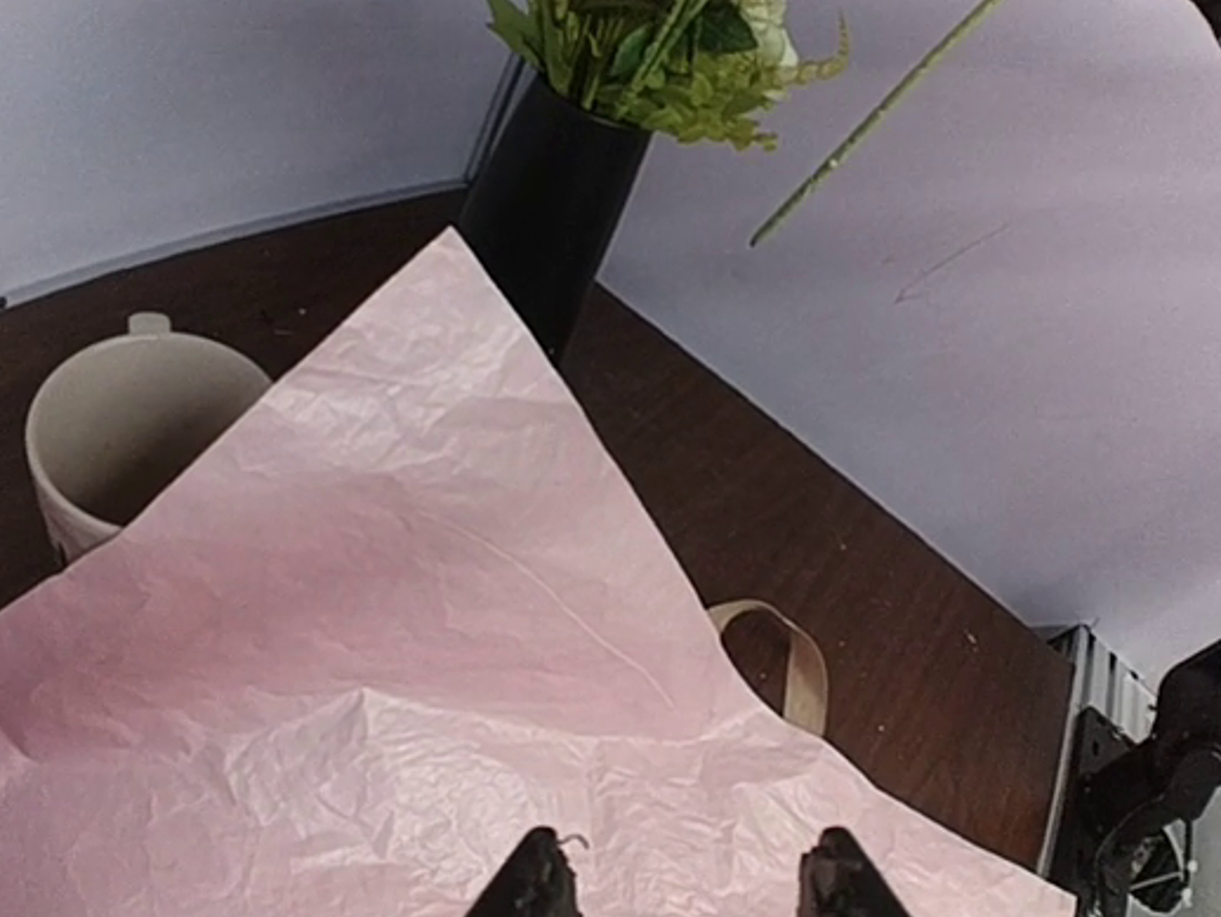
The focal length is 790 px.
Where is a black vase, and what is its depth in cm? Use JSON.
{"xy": [548, 199], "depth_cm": 39.1}
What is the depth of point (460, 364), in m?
0.234
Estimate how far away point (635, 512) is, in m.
0.299
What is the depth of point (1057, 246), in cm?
54.9
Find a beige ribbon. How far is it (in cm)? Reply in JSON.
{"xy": [804, 713], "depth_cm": 43.7}
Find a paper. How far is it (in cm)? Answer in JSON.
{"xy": [243, 757], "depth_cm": 26.8}
